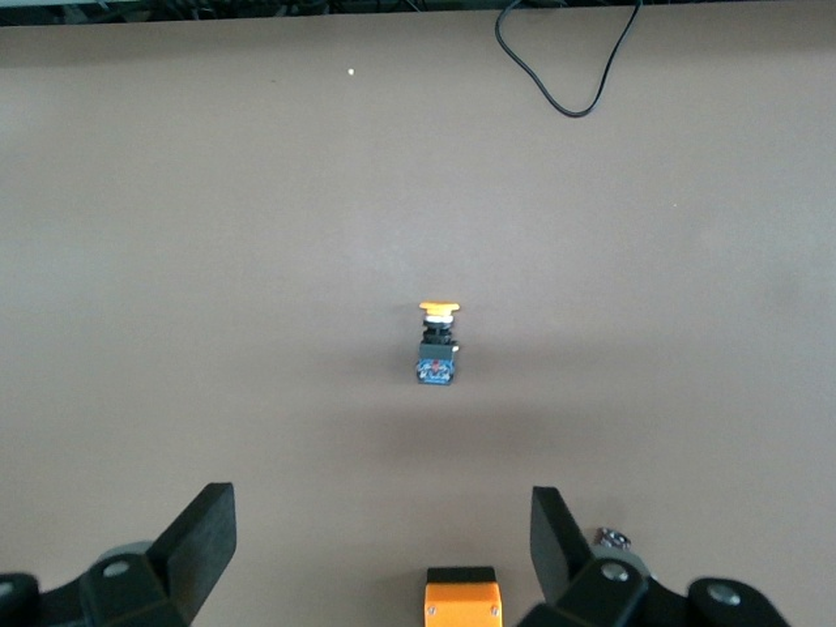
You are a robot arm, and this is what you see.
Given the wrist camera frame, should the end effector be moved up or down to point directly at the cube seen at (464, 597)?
down

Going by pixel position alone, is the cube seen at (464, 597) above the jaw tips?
no

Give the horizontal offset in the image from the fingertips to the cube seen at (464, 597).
right: 54 mm

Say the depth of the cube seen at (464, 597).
476 mm

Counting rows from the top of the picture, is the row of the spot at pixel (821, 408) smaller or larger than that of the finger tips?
smaller

